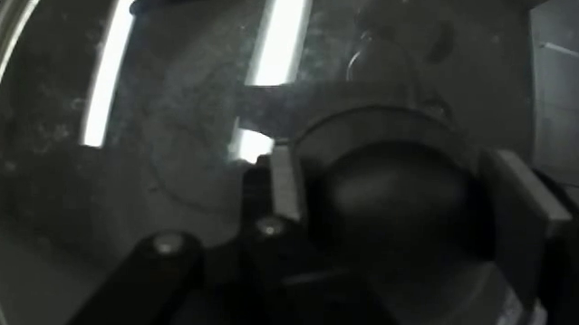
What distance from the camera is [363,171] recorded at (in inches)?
6.31

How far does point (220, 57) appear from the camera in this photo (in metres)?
0.205

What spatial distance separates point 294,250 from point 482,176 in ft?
0.228

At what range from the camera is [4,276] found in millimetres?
208

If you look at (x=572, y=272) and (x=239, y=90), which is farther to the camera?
(x=239, y=90)

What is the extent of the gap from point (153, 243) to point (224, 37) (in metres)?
0.103

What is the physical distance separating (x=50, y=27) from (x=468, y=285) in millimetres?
142

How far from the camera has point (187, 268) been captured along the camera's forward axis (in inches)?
4.42

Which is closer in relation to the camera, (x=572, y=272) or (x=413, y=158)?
(x=572, y=272)

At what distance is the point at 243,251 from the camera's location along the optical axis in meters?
0.121

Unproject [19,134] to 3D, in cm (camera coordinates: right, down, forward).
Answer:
(-8.5, -0.9, 20.7)

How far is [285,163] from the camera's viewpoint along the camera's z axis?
155mm

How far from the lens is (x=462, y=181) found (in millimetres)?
162

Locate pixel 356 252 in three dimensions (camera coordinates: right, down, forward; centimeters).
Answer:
(1.5, 2.1, 15.7)

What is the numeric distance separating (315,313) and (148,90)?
129 millimetres

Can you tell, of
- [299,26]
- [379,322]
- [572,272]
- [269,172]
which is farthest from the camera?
[299,26]

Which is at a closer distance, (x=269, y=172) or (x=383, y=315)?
(x=383, y=315)

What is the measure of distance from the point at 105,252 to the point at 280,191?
94 millimetres

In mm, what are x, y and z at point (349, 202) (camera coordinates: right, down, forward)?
(14, 9, 158)

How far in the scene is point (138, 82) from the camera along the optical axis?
20.8 centimetres

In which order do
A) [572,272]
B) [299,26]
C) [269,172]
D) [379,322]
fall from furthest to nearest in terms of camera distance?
[299,26] → [269,172] → [572,272] → [379,322]

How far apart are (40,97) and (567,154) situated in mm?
167

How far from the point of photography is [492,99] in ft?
0.688
